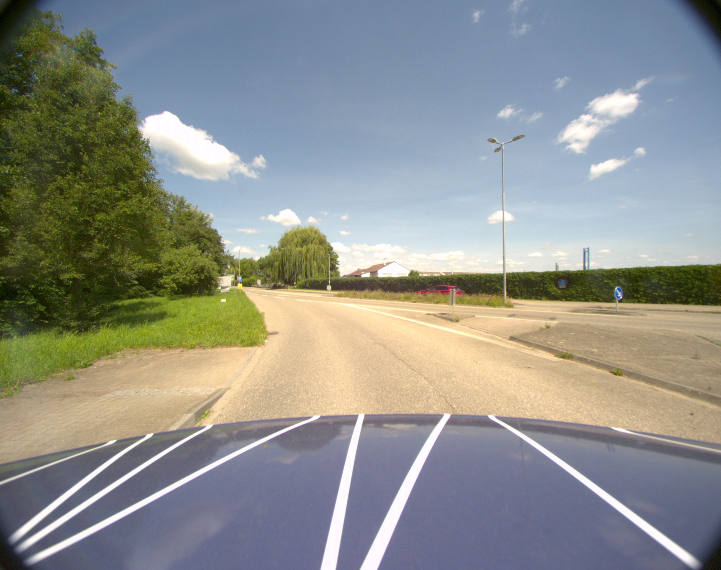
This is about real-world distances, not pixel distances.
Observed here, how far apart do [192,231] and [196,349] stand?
40.0m

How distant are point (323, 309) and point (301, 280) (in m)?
46.1

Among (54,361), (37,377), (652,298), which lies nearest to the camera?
(37,377)

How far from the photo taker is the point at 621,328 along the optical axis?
9267 millimetres

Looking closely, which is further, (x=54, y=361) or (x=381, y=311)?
(x=381, y=311)

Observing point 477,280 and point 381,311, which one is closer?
point 381,311

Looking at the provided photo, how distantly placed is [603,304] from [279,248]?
62.2m

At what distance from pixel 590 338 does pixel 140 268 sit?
15.3m

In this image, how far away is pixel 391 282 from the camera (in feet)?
111

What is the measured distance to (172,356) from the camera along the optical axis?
603 centimetres

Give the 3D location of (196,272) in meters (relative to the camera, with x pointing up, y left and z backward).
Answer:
(1.83, 19.70, -30.19)

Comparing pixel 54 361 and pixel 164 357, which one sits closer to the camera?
pixel 54 361

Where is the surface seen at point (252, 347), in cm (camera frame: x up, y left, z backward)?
(-157, 290, -669)

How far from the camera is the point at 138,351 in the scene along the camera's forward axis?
19.5ft

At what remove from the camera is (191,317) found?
1253 centimetres

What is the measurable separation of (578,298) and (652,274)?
4164 millimetres

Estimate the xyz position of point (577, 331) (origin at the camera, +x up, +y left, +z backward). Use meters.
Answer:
(-1.38, -6.85, -8.06)

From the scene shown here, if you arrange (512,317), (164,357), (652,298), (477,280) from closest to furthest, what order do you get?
(164,357) < (512,317) < (652,298) < (477,280)

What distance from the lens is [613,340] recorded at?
22.3ft

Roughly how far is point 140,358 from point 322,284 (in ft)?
147

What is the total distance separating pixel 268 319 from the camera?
41.2 feet

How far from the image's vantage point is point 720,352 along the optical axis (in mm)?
6017

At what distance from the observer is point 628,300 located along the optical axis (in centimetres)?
1788
